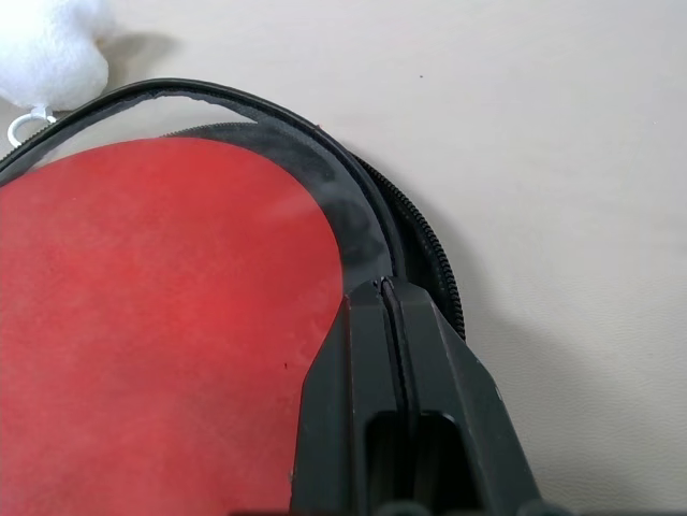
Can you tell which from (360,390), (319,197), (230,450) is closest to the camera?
(360,390)

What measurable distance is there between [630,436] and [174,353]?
0.117m

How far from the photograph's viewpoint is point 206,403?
0.327 feet

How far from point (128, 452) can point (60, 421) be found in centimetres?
2.1

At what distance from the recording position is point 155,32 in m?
0.242

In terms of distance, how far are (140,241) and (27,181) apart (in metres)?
0.054

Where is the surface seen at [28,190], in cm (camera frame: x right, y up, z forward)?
(-10.4, 2.2, 14.3)

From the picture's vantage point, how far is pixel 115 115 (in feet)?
0.512

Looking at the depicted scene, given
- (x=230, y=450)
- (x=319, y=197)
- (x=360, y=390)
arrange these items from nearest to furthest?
(x=360, y=390) < (x=230, y=450) < (x=319, y=197)

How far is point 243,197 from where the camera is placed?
131 mm

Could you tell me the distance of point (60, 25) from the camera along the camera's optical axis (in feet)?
0.631

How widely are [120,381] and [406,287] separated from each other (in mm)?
76

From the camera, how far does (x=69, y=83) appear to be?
0.197 m

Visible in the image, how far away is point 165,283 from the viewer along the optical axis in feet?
0.389

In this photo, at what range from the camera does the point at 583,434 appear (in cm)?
10.6

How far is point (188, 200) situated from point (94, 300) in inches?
1.55

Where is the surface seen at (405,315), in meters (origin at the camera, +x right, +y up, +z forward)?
(0.012, -0.010, 0.072)

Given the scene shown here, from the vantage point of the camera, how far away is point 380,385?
0.062 m

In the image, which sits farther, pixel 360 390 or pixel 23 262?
pixel 23 262

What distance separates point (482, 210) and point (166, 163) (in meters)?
0.110

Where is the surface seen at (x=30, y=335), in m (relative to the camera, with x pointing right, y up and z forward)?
(-0.084, -0.022, 0.116)

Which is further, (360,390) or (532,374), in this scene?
(532,374)

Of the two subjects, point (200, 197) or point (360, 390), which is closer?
point (360, 390)
